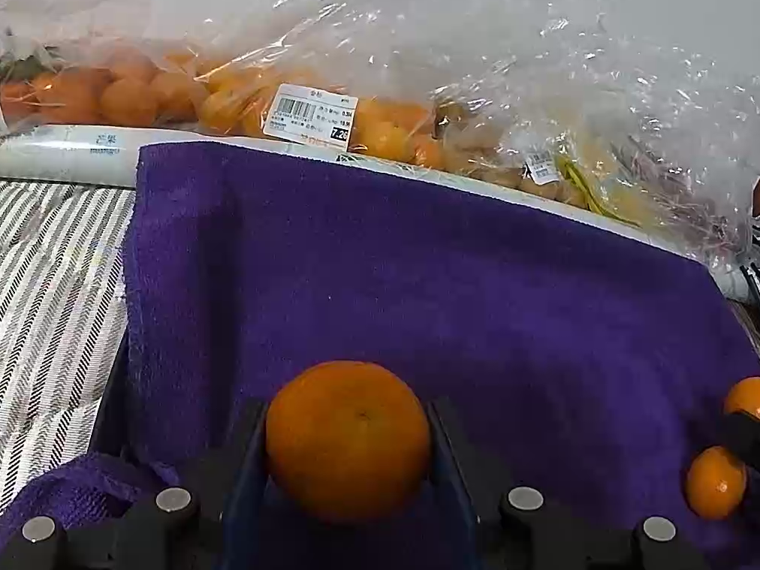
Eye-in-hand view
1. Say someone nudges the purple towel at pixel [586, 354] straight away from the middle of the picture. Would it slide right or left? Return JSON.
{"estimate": "right"}
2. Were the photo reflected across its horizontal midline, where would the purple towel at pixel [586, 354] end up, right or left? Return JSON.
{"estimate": "right"}
